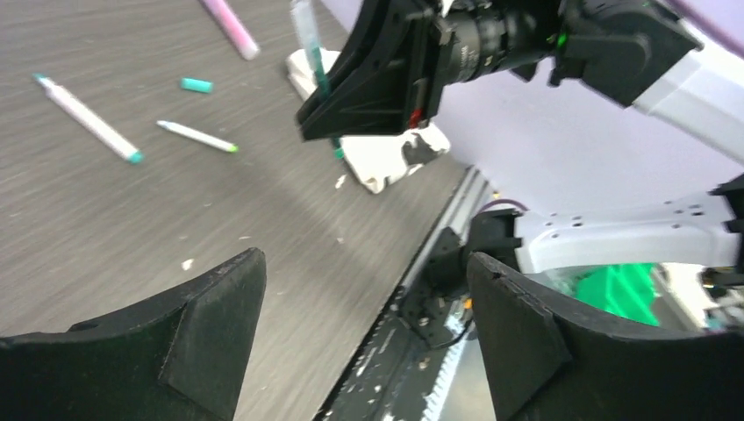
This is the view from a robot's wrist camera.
Where is the teal cap near x=195, y=85 left-right relative to the gripper fingers, and how far, in m?
=> From here, 0.202 m left.
Along the approach direction, how far is the green-ended white pen near x=187, y=132 past the fingertips, in m?
=> Still 0.247 m.
Robot, how far forward along the tool axis is the teal-ended white pen near x=58, y=94 from your fingertips, in m?
=> 0.222 m along the approach axis.
How far in the gripper's pointing direction does the teal cap near x=195, y=85 lie beyond the fingertips, in m?
=> About 0.311 m, forward only.
